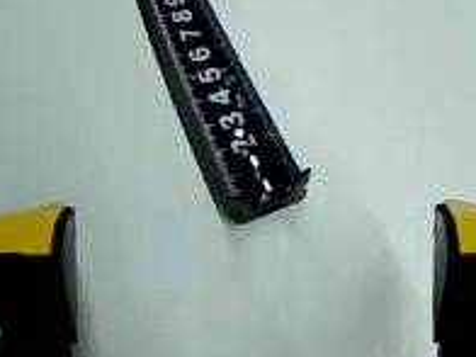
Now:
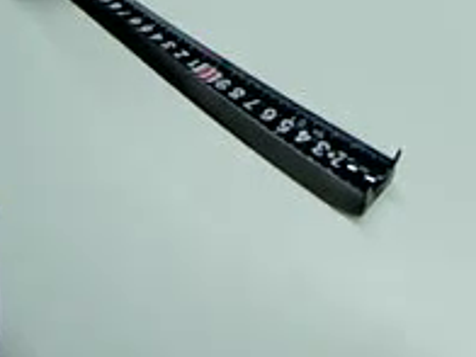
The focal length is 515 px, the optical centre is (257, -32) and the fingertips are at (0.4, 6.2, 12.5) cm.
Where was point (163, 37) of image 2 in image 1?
out of view
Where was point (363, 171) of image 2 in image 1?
[263, 171]
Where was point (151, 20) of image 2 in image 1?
out of view
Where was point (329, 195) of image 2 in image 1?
[214, 183]
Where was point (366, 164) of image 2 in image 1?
[270, 165]
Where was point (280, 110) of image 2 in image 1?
[215, 54]
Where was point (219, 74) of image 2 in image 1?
out of view
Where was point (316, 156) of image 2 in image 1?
[220, 129]
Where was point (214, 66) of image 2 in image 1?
out of view
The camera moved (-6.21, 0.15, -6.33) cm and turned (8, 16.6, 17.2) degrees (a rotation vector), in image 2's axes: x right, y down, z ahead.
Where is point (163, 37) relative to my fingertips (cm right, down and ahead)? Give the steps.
Same point in image 1: out of view, so can't triangulate
Estimated depth ≈ 27.2 cm
Right of the camera = (x − centre x) × depth ÷ focal length = (163 − 257) × 27.2 ÷ 515 = -5.0 cm
Down from the camera = (y − centre y) × depth ÷ focal length = (37 − (-32)) × 27.2 ÷ 515 = 3.6 cm
Offset = (right, down, depth) − fingertips = (-5.0, 3.6, 27.2) − (0.4, 6.2, 12.5) = (-5.4, -2.6, 14.7) cm
Between the fingers? no
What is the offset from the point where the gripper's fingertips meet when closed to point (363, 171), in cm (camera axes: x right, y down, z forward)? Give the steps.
Same point in image 1: (263, 171)
Lens distortion: noticeable, but triangulation still works here
Without the rotation = (263, 171) rotated by (-8, -16.6, -17.2) degrees = (186, 276)
Shift in x = 186 − 363 = -177 px
Pixels from centre = 186 − 257 = -71 px
Depth = (focal length × move right − pixels from centre × move ahead) ÷ shift = (515 × (-6.21) − (-71) × (-6.33)) ÷ (-177) = (-3198.15 − 449.43) ÷ (-177) = -3647.58 ÷ (-177) = 20.6 cm
Right of the camera ≈ 4.5 cm
Down from the camera ≈ 8.7 cm
Offset = (right, down, depth) − fingertips = (4.5, 8.7, 20.6) − (0.4, 6.2, 12.5) = (4.1, 2.5, 8.1) cm
Between the fingers? no
